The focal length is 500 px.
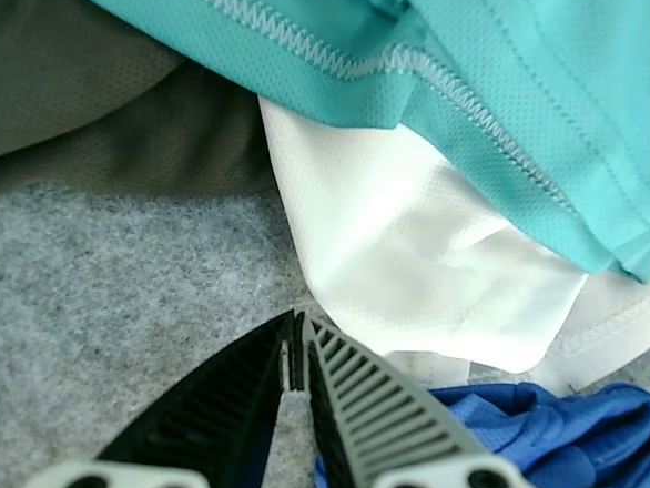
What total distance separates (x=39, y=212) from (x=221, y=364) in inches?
2.25

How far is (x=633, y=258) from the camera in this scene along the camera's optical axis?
13.1 centimetres

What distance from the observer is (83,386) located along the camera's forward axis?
4.92 inches

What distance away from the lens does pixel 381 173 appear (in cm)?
12.1

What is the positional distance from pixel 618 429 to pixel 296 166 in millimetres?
109

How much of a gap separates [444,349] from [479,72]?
0.063 meters

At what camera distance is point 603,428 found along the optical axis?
0.136m

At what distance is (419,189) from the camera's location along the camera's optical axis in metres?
0.127

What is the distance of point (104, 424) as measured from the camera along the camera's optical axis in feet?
0.418

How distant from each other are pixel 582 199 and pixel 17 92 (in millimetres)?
124

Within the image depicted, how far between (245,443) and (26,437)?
0.074 meters

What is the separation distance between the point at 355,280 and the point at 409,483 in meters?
0.058

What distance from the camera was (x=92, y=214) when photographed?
119 millimetres

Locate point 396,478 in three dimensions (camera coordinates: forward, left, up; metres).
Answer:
(0.075, -0.011, -0.035)

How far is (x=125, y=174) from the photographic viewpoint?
0.118 meters

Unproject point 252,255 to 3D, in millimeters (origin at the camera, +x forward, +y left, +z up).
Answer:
(130, 19, -3)

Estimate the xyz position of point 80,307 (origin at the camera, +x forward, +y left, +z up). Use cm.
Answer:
(12.2, 6.0, -1.6)

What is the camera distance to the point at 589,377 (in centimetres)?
15.2
